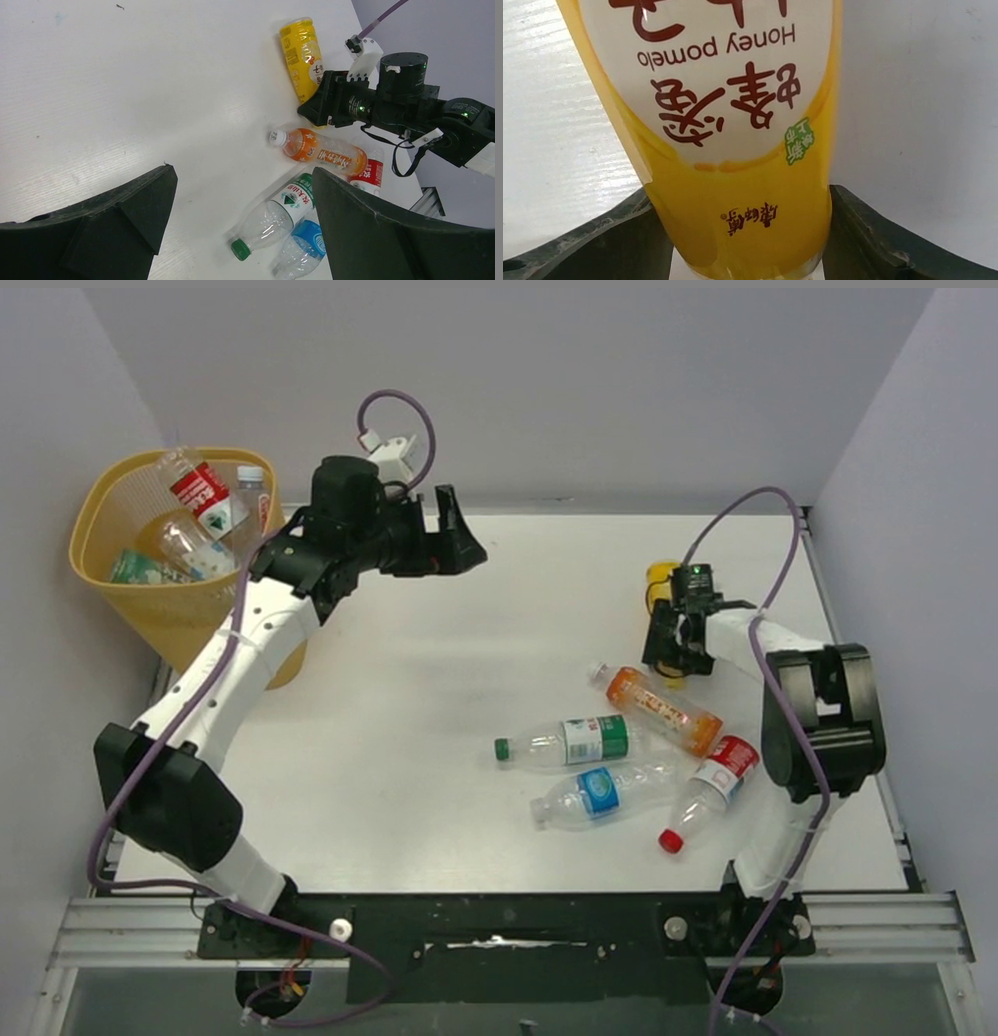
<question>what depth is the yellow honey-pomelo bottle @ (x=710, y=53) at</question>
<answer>Around 7.6 cm</answer>
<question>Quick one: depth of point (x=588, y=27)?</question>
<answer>Around 7.6 cm</answer>
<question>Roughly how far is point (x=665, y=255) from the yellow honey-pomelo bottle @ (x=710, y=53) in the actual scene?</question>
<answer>Around 7.4 cm</answer>
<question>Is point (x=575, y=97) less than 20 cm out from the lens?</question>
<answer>Yes</answer>
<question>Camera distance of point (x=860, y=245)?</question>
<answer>Around 9.4 cm</answer>
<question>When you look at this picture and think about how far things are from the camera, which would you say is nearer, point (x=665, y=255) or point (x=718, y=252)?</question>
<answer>Point (x=718, y=252)</answer>
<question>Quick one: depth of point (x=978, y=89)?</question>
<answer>Around 13.8 cm</answer>
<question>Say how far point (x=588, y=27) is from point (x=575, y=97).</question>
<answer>Around 7.5 cm</answer>
